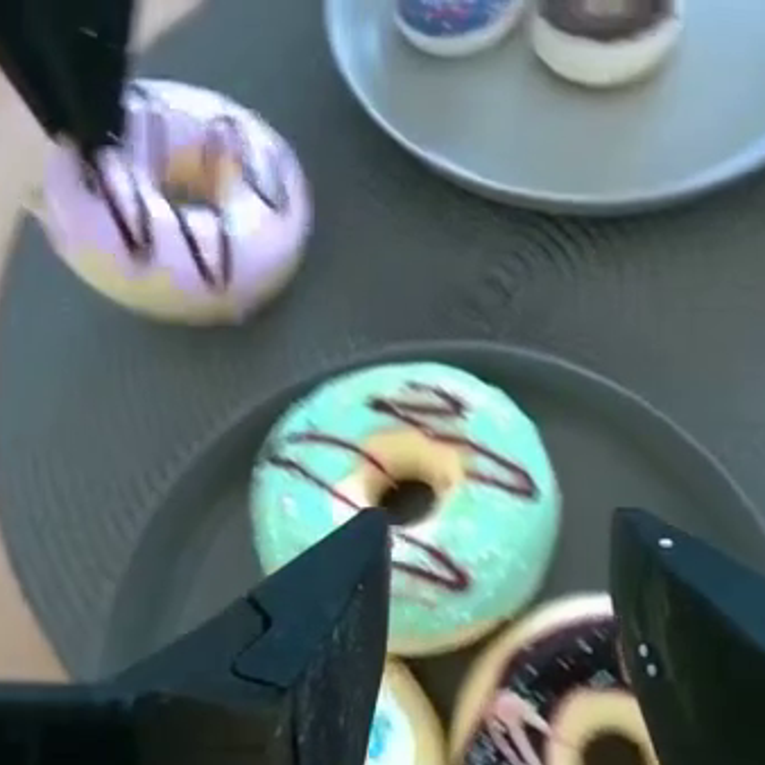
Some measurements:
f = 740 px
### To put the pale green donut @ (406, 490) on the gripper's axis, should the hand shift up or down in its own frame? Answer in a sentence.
Shift down.

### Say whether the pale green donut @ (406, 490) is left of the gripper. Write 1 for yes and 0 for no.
1

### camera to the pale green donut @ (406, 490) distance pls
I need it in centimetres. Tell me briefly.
Roughly 20.7 centimeters from the viewpoint.

